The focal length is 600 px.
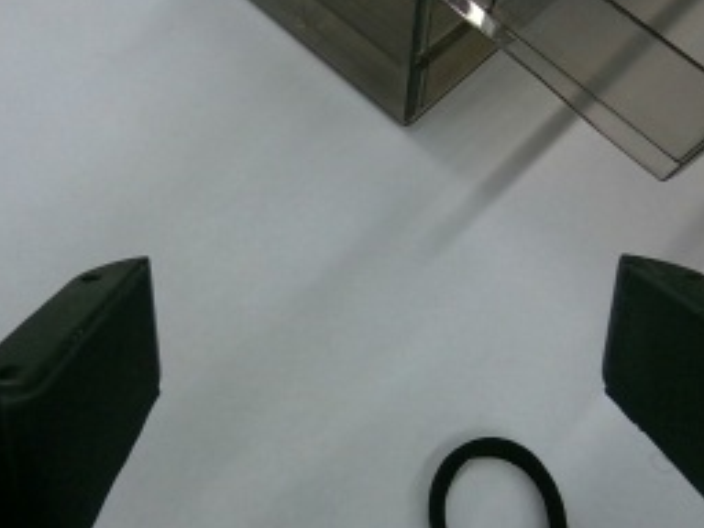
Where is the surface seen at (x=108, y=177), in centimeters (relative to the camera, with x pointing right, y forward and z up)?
(-9.5, 22.9, 3.4)

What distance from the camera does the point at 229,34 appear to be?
25.3 cm

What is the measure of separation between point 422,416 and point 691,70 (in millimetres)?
124

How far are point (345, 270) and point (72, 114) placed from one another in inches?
5.21

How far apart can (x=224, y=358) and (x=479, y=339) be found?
87 millimetres

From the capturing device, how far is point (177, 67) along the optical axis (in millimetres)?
248

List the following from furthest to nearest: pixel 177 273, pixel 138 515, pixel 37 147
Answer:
pixel 37 147 > pixel 177 273 > pixel 138 515

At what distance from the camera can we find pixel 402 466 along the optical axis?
0.19 metres

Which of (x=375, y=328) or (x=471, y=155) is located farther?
(x=471, y=155)

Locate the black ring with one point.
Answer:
(499, 507)

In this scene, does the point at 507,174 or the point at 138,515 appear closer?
the point at 138,515

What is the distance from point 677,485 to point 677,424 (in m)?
0.12

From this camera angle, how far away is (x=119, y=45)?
0.25 metres

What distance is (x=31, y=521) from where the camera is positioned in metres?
0.07

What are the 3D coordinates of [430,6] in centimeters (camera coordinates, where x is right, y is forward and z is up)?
(2.3, 17.8, 7.7)

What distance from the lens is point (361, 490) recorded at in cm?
18.7

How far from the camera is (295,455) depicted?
0.627 ft

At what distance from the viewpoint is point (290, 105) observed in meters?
0.24
